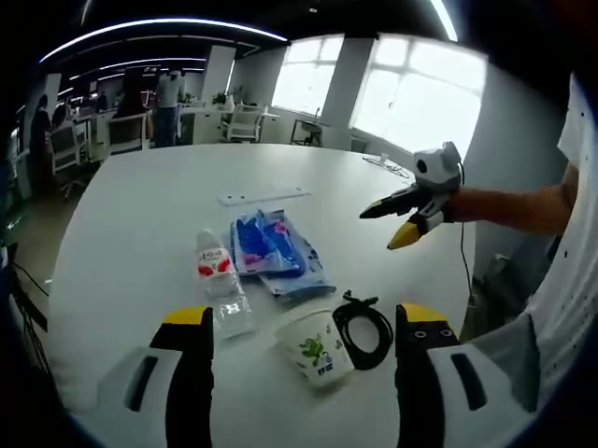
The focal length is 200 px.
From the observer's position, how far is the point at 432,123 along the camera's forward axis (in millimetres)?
1851

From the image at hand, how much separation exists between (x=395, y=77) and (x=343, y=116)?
1.064m

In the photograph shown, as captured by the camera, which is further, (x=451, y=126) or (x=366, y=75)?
(x=366, y=75)

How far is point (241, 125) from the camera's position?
2612mm

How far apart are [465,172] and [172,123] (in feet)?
11.920

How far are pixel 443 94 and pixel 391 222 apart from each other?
7.661 feet

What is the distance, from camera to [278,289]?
273 millimetres

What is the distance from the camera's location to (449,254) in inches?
21.07

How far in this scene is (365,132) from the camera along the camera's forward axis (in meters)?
2.575

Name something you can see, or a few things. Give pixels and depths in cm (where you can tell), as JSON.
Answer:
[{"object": "white printed paper cup", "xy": [317, 348], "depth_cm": 17.4}, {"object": "white table", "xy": [140, 224], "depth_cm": 31.1}, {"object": "coiled black cable", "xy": [363, 324]}]

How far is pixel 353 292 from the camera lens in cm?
32.6

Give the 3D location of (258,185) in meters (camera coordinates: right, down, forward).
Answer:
(-0.142, -0.111, 0.587)

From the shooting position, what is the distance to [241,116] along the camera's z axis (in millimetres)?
2574

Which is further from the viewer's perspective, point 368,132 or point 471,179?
point 368,132

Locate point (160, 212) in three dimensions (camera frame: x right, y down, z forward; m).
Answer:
(-0.329, -0.021, 0.362)

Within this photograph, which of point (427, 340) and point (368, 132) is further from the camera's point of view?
point (368, 132)

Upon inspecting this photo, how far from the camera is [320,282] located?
1.036 ft

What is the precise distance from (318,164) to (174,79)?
234.4 centimetres
